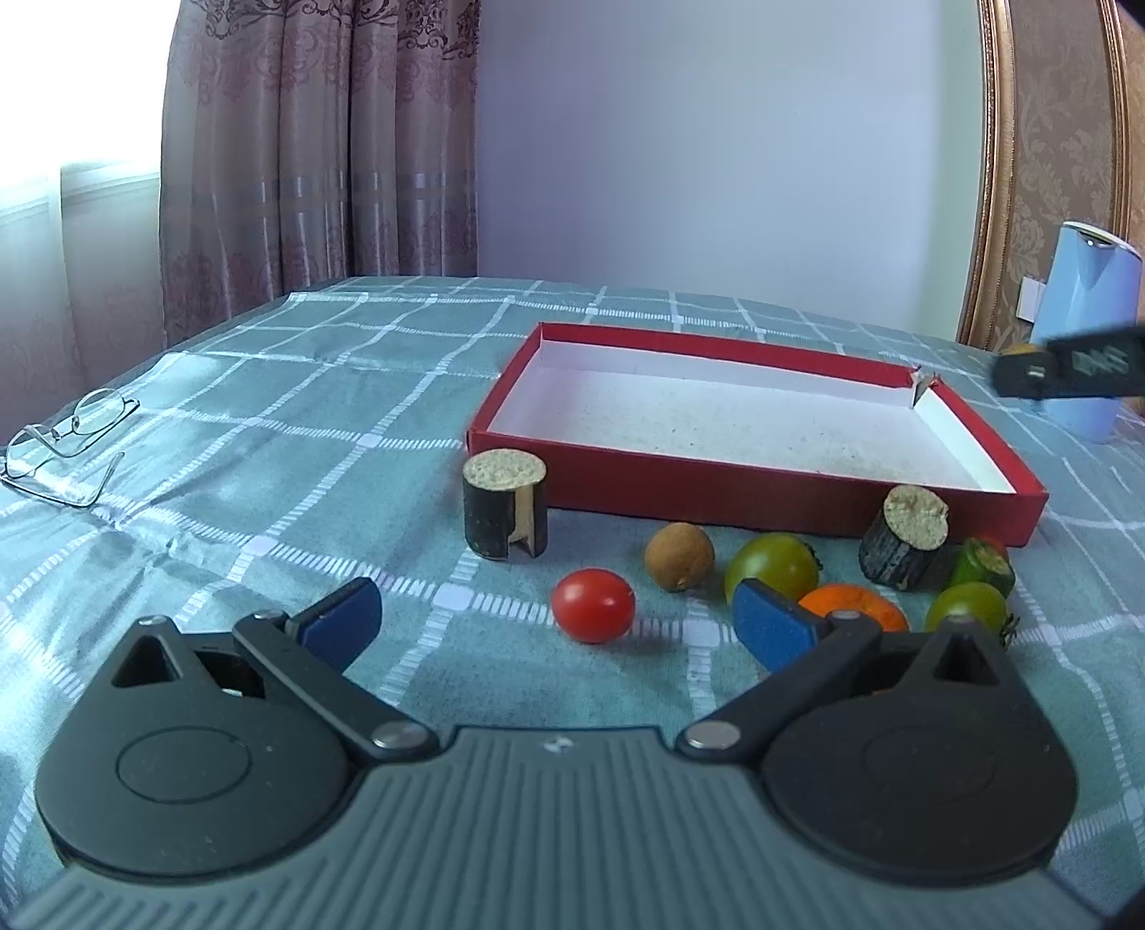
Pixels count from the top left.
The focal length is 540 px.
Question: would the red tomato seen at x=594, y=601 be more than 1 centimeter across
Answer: Yes.

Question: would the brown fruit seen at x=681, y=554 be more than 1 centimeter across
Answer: Yes.

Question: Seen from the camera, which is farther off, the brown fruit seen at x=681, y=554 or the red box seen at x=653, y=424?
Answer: The red box.

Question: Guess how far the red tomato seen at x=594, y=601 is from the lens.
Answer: 16.7 centimeters.

